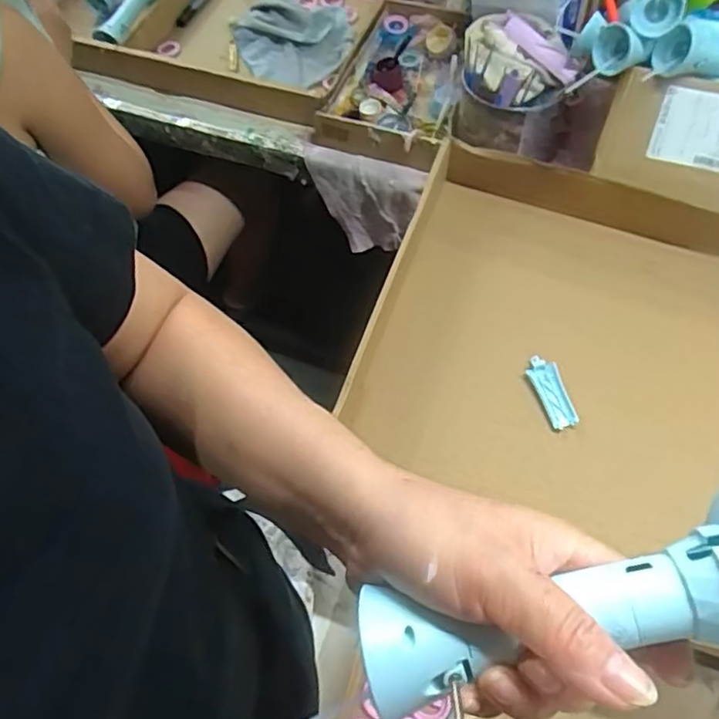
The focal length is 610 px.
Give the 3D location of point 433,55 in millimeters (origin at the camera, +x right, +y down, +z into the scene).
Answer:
(116, -474, 947)

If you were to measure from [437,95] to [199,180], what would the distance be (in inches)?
16.66

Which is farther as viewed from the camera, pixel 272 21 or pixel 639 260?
pixel 272 21

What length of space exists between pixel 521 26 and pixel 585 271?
354mm

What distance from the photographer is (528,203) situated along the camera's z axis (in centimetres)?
65.5

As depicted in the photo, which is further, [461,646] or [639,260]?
[639,260]

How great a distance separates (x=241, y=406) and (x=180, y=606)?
9.6 cm

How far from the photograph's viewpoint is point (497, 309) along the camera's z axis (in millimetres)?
611

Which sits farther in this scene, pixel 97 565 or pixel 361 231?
pixel 361 231

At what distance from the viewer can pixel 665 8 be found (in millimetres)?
628

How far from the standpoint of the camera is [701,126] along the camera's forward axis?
659 millimetres

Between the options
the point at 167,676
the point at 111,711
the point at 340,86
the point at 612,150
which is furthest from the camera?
the point at 340,86

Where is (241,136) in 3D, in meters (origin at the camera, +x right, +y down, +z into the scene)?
(-0.177, -0.335, 0.914)

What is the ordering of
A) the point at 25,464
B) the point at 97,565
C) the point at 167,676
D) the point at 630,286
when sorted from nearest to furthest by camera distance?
the point at 25,464 → the point at 97,565 → the point at 167,676 → the point at 630,286

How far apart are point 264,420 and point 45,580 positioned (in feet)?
0.41

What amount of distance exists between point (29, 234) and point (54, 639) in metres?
0.14

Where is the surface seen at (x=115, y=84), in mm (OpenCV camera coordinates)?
(-387, -436, 964)

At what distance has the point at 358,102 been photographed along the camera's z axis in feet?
3.05

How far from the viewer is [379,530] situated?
239mm

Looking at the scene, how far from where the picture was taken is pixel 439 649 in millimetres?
221

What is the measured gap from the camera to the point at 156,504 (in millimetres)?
247

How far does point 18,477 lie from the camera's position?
188mm

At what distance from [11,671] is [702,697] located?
0.57m
